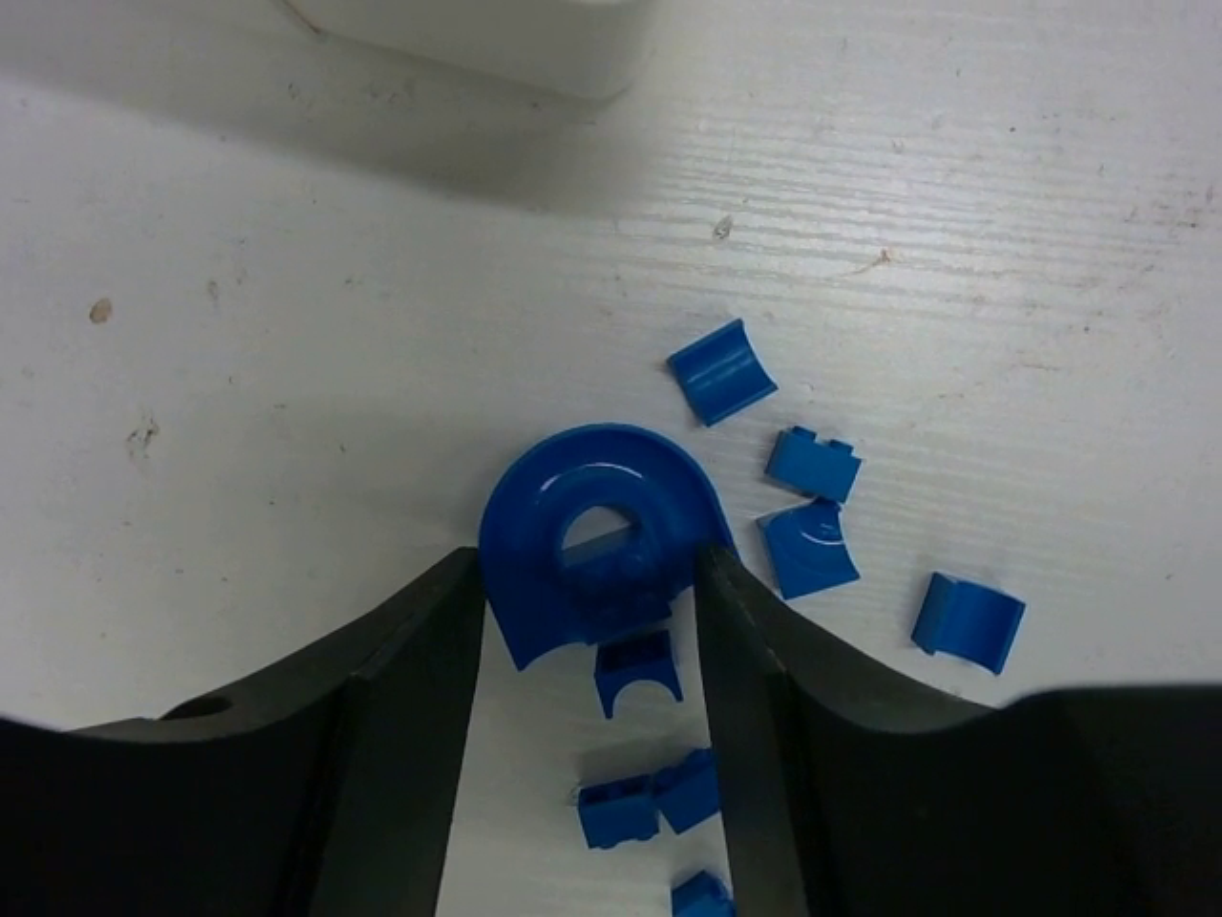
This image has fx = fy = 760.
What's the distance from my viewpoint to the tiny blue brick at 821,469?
~15 cm

